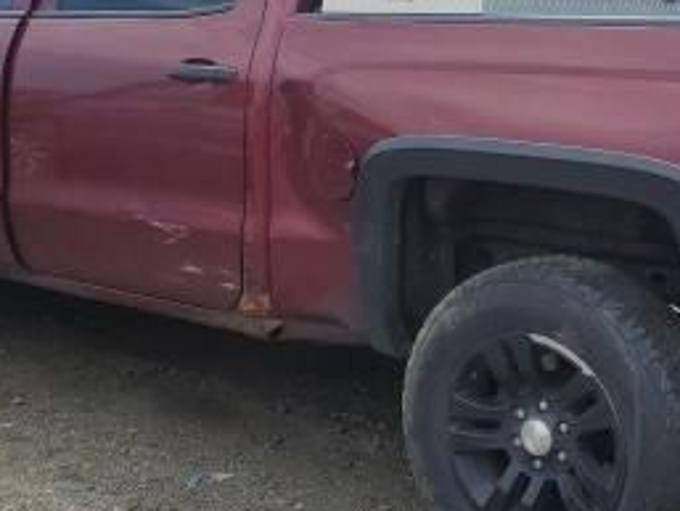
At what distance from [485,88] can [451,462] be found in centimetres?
93

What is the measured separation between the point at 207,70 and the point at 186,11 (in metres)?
0.26

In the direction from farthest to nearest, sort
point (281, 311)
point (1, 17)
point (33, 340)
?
point (33, 340) > point (1, 17) > point (281, 311)

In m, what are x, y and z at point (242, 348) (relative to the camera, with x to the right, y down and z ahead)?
(-0.37, 0.35, 5.19)

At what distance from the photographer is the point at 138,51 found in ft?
12.9

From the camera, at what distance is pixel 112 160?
4031mm

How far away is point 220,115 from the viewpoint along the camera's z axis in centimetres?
372

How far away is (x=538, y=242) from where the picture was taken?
11.4 ft

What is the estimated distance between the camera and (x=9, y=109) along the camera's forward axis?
4330 mm

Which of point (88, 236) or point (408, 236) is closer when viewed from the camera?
point (408, 236)

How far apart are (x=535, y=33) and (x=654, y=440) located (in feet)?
3.17

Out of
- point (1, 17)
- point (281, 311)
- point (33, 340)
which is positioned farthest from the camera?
point (33, 340)

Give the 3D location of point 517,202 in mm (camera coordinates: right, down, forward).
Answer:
(455, -136, 3439)

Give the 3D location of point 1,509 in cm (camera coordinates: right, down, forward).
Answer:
(-95, 71, 390)

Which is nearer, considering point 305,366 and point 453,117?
point 453,117

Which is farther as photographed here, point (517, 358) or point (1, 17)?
point (1, 17)

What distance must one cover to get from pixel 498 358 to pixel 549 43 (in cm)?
77

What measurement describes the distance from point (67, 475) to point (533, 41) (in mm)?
1985

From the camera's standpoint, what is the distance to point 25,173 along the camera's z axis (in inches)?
170

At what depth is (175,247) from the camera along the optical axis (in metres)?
3.92

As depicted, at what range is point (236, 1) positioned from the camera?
12.4ft

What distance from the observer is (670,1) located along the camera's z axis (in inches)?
153

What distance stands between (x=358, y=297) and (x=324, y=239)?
180 millimetres
